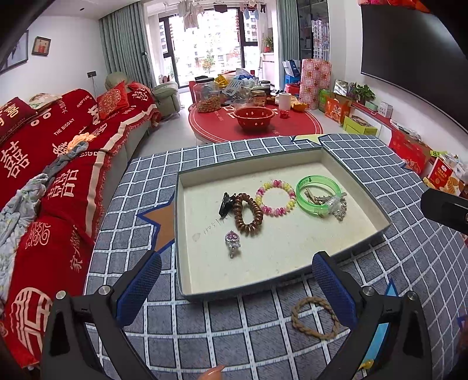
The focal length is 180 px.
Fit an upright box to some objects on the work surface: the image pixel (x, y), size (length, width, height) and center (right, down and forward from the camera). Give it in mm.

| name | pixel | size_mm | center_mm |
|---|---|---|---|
| brown braided bracelet | [252, 227] | [55, 37, 27] | [18, 34, 249] |

